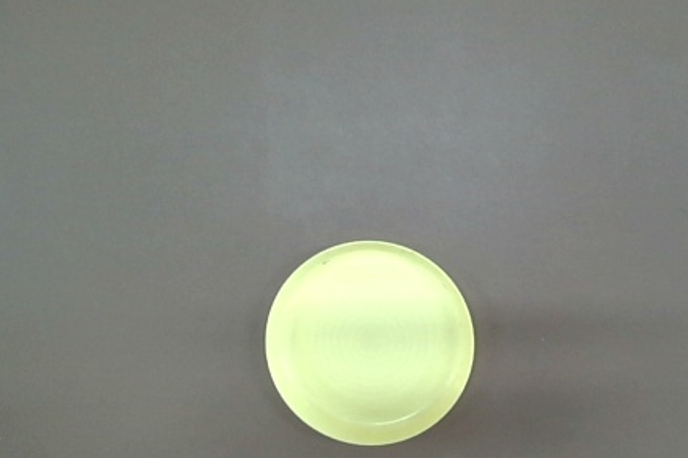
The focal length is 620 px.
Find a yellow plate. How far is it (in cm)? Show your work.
Location: (370, 327)
Opposite edges: (267, 343), (473, 343)
Size in pixels = 473 - 267 = 206 px
True size ~ 18.5 cm
Depth = focal length * true size / size in pixels = 620 * 18.5 / 206 = 55.7 cm
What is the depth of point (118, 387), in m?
0.57
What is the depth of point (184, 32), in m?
0.53
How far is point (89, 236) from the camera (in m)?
0.55
